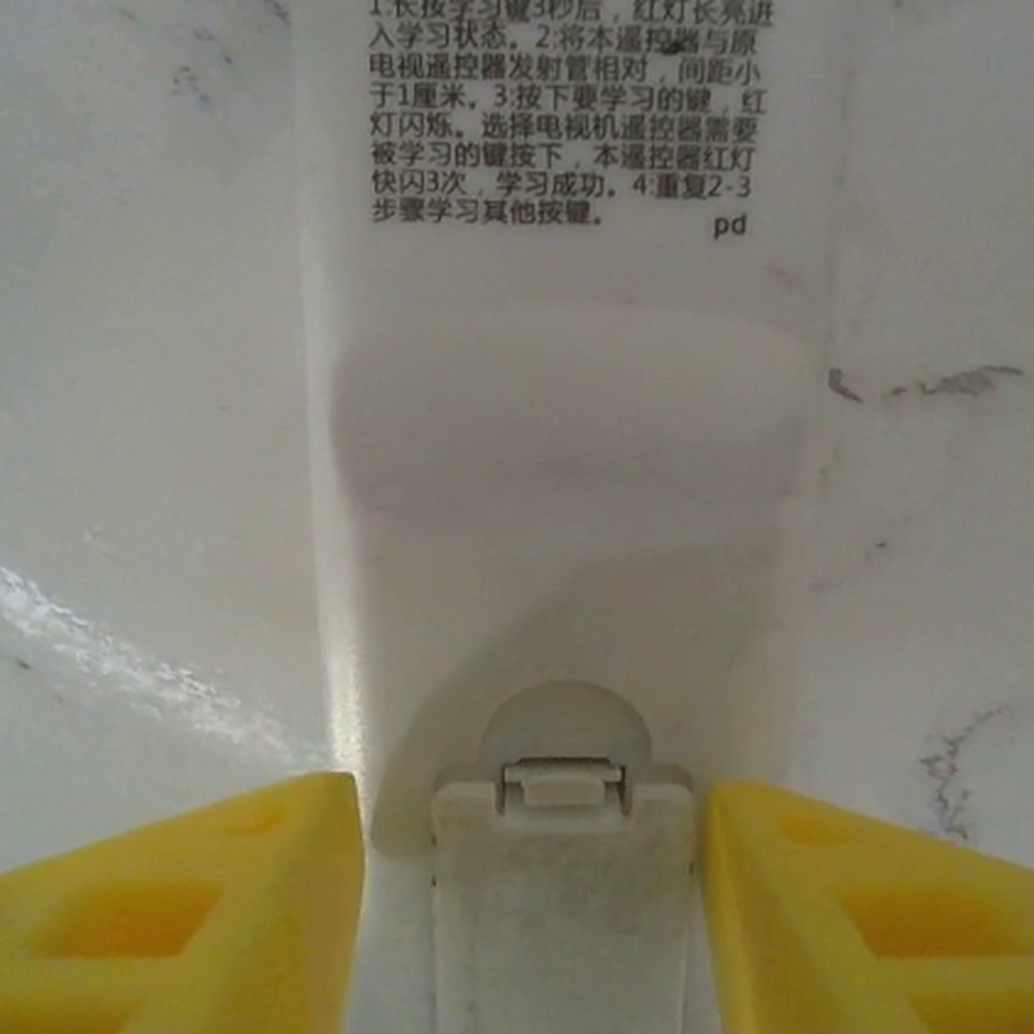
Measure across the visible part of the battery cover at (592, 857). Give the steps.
Actual size ≈ 2.5 cm
Edges: (432, 857), (697, 857)
Size in pixels = 697 - 432 = 265 px
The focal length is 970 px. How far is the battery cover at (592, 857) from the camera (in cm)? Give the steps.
Distance from the camera = focal length × actual size / size in pixels = 970 × 2.5 / 265 = 9.2 cm
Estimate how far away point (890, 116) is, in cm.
9.7
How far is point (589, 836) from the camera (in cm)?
9.0
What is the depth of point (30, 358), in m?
0.102
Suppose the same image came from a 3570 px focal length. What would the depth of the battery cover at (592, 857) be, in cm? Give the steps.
Distance from the camera = focal length × actual size / size in pixels = 3570 × 2.5 / 265 = 33.7 cm
